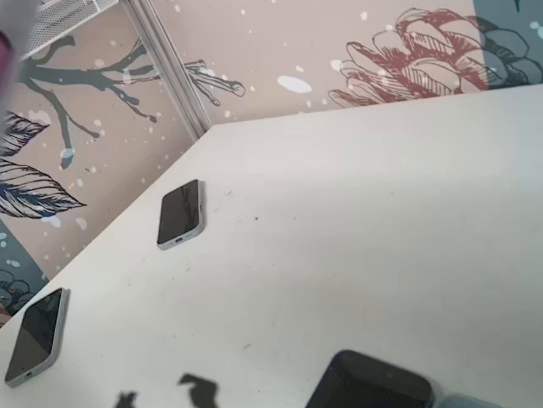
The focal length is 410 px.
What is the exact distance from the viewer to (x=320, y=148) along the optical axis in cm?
64.2

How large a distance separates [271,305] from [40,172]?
20.49 inches

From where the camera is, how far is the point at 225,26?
2.486 feet

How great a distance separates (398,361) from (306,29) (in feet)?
1.65

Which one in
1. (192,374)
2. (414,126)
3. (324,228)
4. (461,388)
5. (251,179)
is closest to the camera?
(461,388)

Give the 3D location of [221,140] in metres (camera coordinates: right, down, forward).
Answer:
(-0.103, -0.118, 0.824)

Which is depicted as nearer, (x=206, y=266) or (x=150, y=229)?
(x=206, y=266)

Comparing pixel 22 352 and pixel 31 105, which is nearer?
pixel 22 352

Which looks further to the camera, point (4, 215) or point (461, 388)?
point (4, 215)

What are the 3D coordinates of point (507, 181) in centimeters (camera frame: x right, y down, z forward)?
(20.8, -2.1, 45.1)

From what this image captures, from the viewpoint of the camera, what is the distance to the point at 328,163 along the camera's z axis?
1.965 feet

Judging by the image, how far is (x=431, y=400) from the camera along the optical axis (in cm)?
30.6

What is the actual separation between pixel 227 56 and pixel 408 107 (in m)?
0.34

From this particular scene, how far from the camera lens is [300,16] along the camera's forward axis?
674 millimetres

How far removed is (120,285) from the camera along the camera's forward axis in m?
0.56

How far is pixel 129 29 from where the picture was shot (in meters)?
0.81

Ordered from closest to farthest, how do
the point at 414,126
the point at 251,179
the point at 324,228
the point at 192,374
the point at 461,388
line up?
the point at 461,388, the point at 192,374, the point at 324,228, the point at 414,126, the point at 251,179

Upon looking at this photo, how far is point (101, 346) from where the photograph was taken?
18.58 inches

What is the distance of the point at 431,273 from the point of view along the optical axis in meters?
0.40

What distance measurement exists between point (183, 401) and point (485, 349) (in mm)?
236

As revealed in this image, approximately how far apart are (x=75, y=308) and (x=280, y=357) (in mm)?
335

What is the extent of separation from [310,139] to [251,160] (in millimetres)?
99

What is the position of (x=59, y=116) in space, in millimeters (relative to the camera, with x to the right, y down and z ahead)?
(-402, -156, 714)
